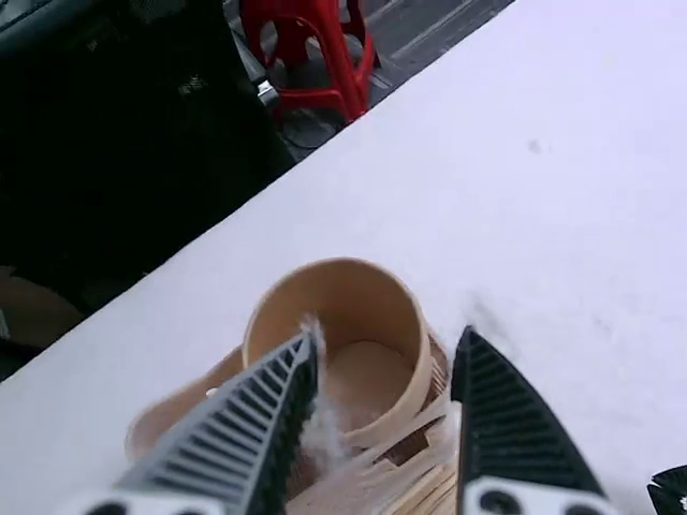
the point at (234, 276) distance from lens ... 0.455 meters
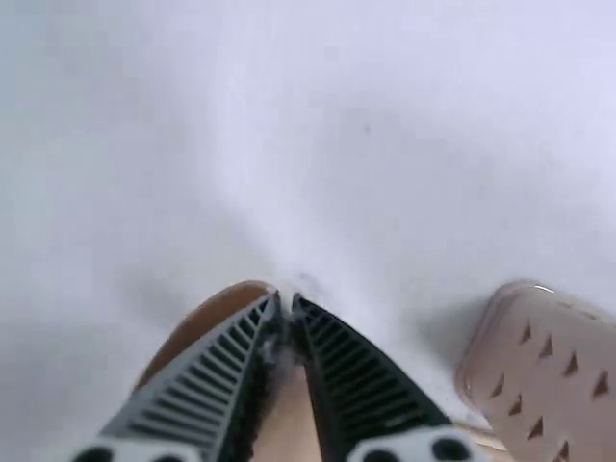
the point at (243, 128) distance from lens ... 0.200 meters
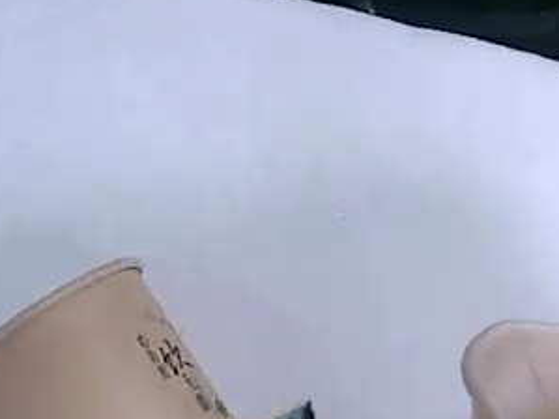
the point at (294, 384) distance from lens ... 0.282 meters
